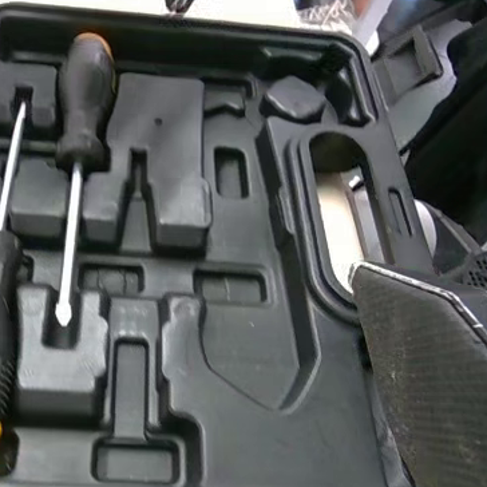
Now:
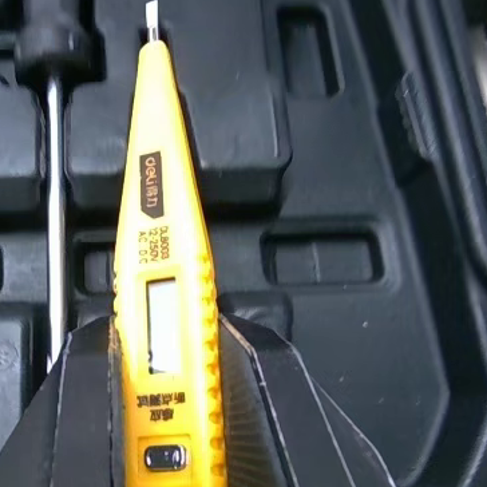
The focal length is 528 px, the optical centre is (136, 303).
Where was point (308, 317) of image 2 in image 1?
[218, 317]
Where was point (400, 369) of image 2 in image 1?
[272, 352]
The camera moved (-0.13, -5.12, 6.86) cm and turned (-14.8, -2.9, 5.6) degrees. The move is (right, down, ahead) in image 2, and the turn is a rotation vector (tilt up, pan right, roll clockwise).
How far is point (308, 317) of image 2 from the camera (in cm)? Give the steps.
Same point in image 1: (218, 317)
Lens distortion: small
With the camera's turn undone = (218, 317) rotated by (14.8, 2.9, -5.6) degrees = (243, 168)
Shift in y = 168 − 317 = -149 px
Pixels from centre = 168 − 303 = -135 px
Depth = (focal length × move down − pixels from centre × move ahead) / shift = (528 × (-5.12) − (-135) × 6.86) / (-149) = (-2703.36 − (-926.1)) / (-149) = -1777.26 / (-149) = 11.9 cm
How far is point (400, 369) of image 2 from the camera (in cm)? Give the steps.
Same point in image 1: (272, 352)
Lens distortion: small
With the camera's turn undone = (272, 352) rotated by (14.8, 2.9, -5.6) degrees = (300, 199)
Shift in y = 199 − 369 = -170 px
Pixels from centre = 199 − 303 = -104 px
Depth = (focal length × move down − pixels from centre × move ahead) / shift = (528 × (-5.12) − (-104) × 6.86) / (-170) = (-2703.36 − (-713.44)) / (-170) = -1989.92 / (-170) = 11.7 cm
